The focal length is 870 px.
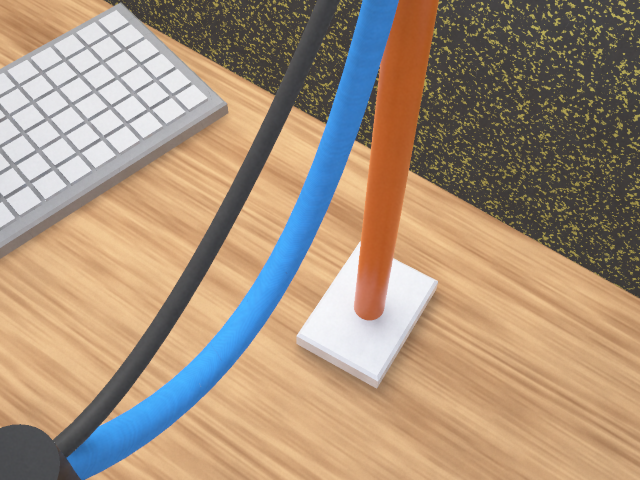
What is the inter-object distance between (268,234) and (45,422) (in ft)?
0.583

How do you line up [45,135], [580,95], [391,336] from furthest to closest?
[580,95] → [45,135] → [391,336]

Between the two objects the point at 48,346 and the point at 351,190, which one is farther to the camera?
the point at 351,190

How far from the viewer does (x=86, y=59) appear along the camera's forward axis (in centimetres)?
61.8

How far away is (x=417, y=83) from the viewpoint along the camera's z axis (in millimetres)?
341

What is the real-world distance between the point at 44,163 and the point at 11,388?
151 mm

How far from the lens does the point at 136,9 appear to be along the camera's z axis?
102.0 cm

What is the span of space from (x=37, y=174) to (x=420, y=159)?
443mm

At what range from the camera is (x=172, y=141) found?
59.1 cm

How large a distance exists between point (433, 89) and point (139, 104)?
12.38 inches

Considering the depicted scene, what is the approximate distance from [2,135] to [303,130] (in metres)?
0.203

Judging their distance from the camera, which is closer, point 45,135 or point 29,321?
point 29,321

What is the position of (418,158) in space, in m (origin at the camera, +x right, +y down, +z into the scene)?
(0.102, -0.084, 0.901)

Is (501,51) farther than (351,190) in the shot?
Yes

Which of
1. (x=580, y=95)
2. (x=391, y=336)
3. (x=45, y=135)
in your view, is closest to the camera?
(x=391, y=336)

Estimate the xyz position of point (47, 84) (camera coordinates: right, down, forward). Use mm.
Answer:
(-190, -108, 606)

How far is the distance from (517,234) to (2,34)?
406 millimetres

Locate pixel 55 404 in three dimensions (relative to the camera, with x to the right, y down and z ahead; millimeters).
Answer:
(-153, 95, 503)

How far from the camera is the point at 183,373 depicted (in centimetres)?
28.8

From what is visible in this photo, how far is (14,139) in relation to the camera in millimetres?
584

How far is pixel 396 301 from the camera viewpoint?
0.524 metres

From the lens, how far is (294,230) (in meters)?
0.317

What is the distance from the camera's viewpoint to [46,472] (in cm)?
20.3
